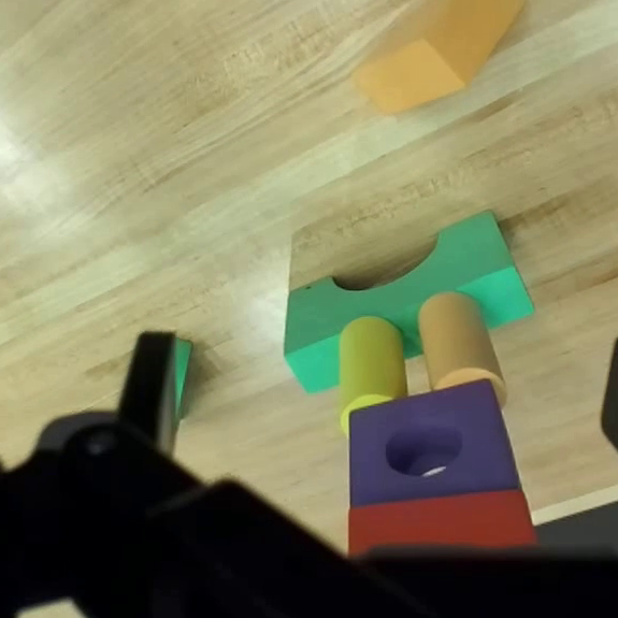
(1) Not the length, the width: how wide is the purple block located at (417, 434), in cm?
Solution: 7.6 centimetres
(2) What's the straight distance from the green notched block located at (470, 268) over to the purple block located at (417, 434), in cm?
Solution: 12.9 centimetres
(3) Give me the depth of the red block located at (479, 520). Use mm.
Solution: 331 millimetres
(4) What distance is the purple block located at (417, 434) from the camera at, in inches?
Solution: 15.6 inches
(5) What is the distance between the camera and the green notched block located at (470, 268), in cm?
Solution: 47.9 centimetres
